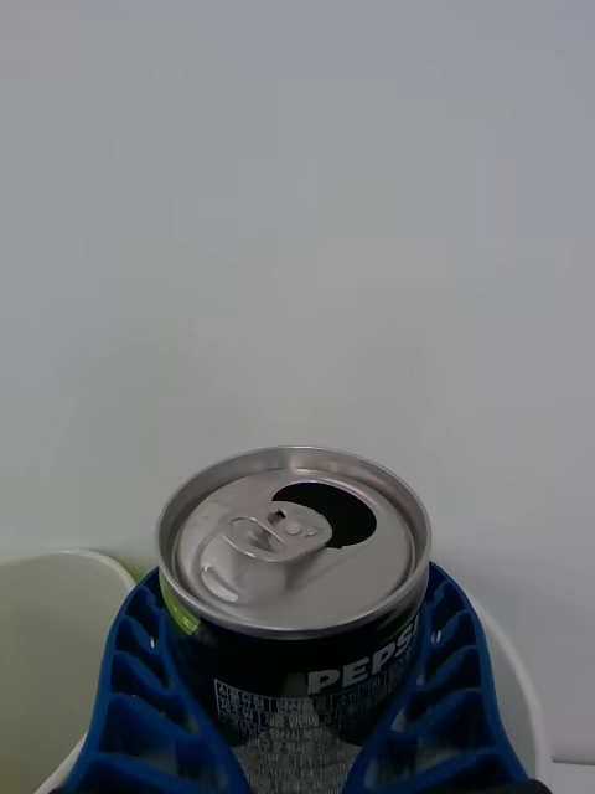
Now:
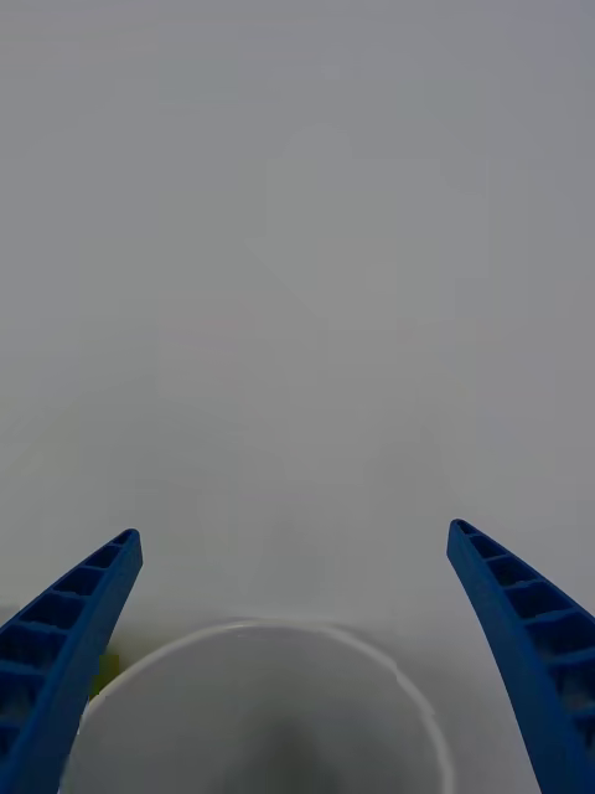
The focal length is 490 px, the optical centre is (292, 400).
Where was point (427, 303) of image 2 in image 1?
[492, 190]
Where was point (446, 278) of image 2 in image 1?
[517, 156]
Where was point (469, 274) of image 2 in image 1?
[545, 149]
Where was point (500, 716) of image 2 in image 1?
[556, 620]
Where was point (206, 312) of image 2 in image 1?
[221, 222]
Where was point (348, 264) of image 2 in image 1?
[395, 147]
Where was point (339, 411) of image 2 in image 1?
[388, 328]
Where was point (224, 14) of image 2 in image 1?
out of view
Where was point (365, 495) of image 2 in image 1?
[419, 419]
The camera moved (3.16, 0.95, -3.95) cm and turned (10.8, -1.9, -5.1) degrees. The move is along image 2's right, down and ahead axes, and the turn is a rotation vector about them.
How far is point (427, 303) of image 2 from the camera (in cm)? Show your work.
Match in image 1: (492, 190)
Lens distortion: small
With the camera's turn undone = (492, 190) rotated by (-10.8, 1.9, 5.1) degrees = (513, 308)
Disparity in x = 513 - 427 = 86 px
Pixels from centre = 513 - 292 = 221 px
Depth = (focal length * move right - pixels from centre * move ahead) / disparity = (490 * 3.16 - 221 * (-3.95)) / 86 = (1548.4 - (-872.95)) / 86 = 2421.35 / 86 = 28.2 cm
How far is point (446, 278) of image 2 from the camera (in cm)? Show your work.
Match in image 1: (517, 156)
Lens distortion: small
With the camera's turn undone = (517, 156) rotated by (-10.8, 1.9, 5.1) degrees = (537, 280)
Disparity in x = 537 - 446 = 91 px
Pixels from centre = 537 - 292 = 245 px
Depth = (focal length * move right - pixels from centre * move ahead) / disparity = (490 * 3.16 - 245 * (-3.95)) / 91 = (1548.4 - (-967.75)) / 91 = 2516.15 / 91 = 27.7 cm
